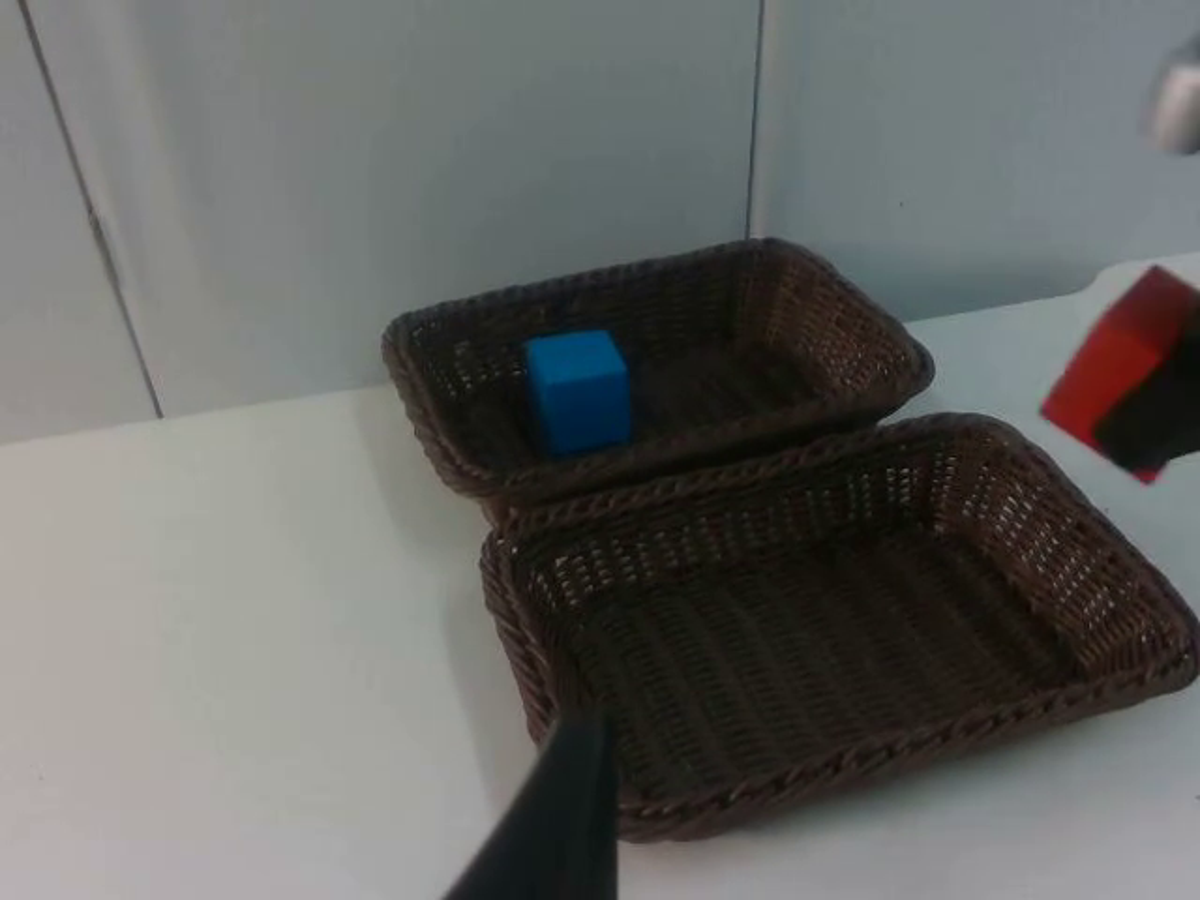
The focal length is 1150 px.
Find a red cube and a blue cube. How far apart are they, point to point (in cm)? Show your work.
Red cube: pixel (1114, 368), depth ≈ 40.7 cm
Blue cube: pixel (578, 392), depth ≈ 65.2 cm
Offset in the image plane ≈ 19.5 cm
Depth offset = 65.2 - 40.7 = 24.5 cm
Straight-line distance = sqrt(offset in the image plane^2 + depth offset^2) = sqrt(19.5^2 + 24.5^2) = 31.3 cm
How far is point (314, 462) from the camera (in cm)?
71.0
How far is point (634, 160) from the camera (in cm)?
72.0
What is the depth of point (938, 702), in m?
0.54
